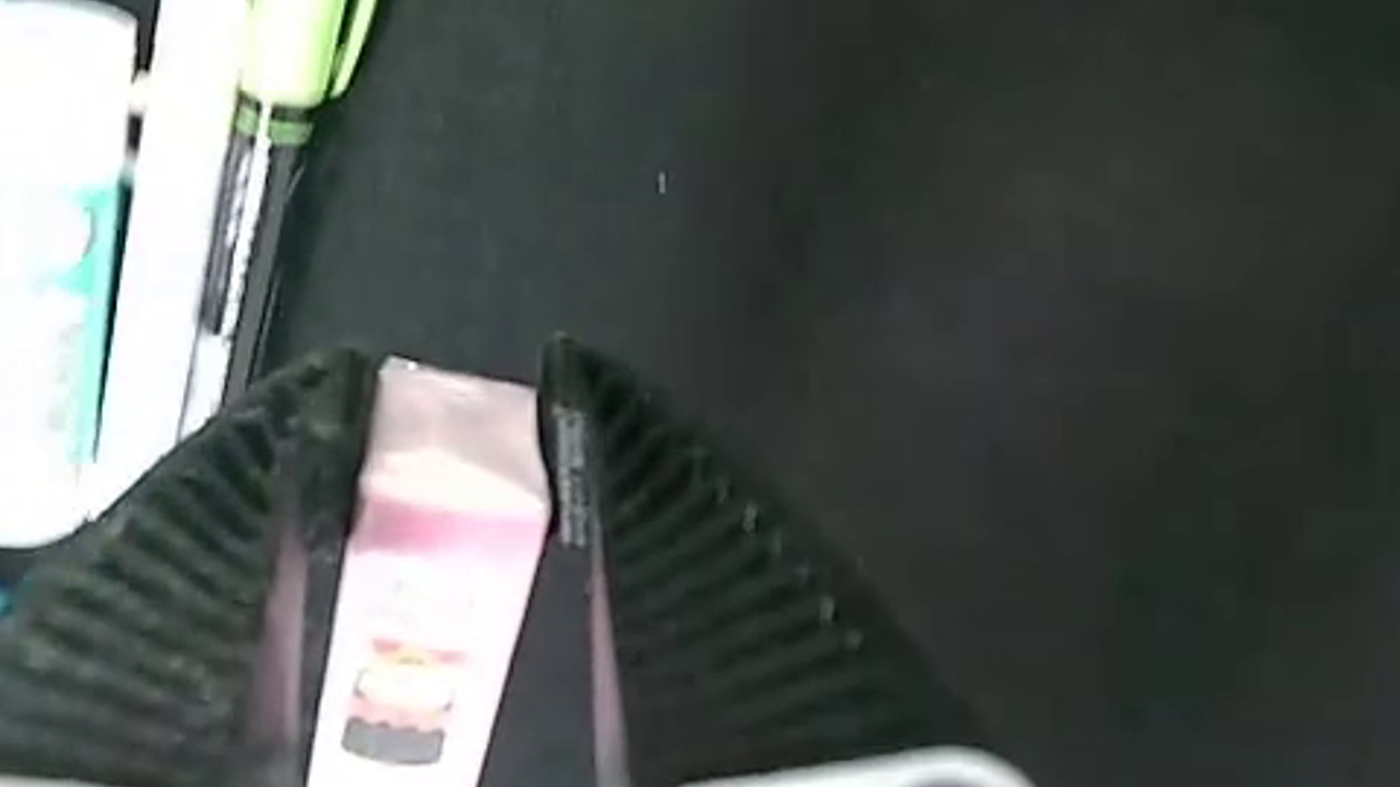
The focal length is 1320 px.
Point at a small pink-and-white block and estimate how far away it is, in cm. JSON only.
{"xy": [424, 651], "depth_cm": 13.0}
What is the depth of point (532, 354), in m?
0.208
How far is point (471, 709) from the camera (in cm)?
13.4
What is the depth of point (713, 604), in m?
0.099
